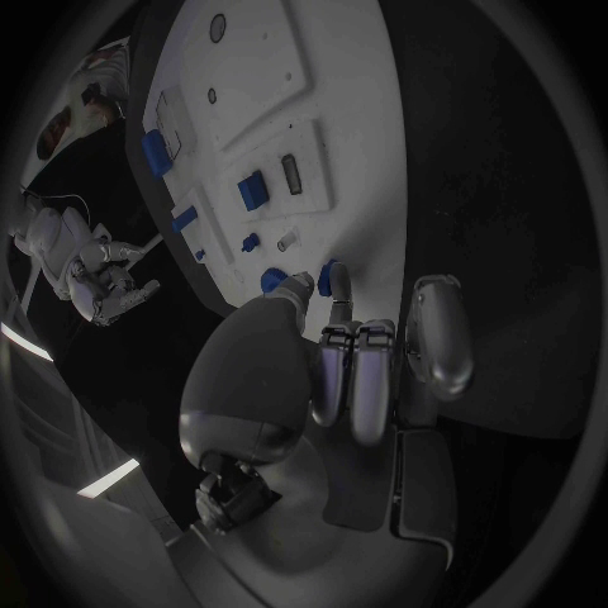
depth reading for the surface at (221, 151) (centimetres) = 13.2
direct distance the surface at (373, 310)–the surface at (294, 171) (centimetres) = 11.9
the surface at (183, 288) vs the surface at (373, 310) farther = surface at (183, 288)
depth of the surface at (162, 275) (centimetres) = 112.7
